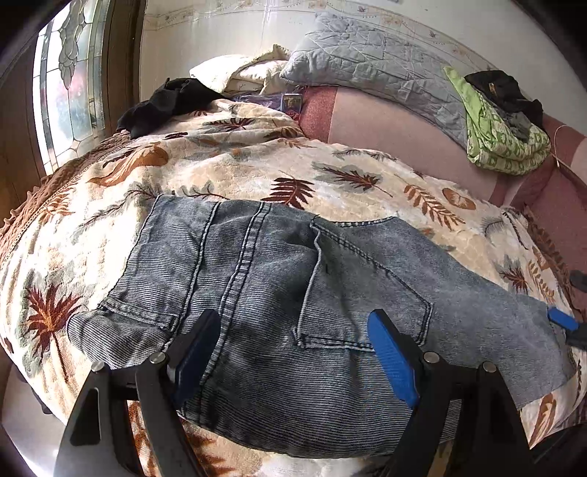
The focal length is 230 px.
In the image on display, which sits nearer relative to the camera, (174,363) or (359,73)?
(174,363)

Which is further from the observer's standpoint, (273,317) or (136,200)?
(136,200)

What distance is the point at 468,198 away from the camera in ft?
1.587

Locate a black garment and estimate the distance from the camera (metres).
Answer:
(168, 102), 0.460 metres

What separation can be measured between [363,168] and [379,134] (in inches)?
8.28

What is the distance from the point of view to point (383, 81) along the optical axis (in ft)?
1.470

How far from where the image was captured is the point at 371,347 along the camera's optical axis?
130 millimetres

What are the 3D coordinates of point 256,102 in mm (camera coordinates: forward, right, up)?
(550, -107, 441)

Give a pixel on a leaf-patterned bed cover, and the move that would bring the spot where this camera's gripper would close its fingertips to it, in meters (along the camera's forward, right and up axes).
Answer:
(227,161), offset (0.181, -0.099, 0.173)

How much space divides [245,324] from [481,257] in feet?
1.221

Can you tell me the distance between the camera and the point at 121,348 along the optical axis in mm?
88

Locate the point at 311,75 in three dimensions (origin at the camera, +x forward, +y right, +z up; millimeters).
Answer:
(486, 54, 499)

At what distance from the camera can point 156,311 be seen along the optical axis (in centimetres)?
11.9

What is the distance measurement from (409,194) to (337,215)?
0.681ft

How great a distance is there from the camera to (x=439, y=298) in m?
0.188

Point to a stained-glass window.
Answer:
(70,80)

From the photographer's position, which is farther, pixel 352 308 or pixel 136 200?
pixel 136 200

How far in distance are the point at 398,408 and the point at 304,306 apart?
8.6cm

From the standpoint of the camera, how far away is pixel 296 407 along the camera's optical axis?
0.299ft

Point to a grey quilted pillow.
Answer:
(371, 62)

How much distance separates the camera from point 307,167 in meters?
0.387

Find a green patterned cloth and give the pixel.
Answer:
(502, 135)
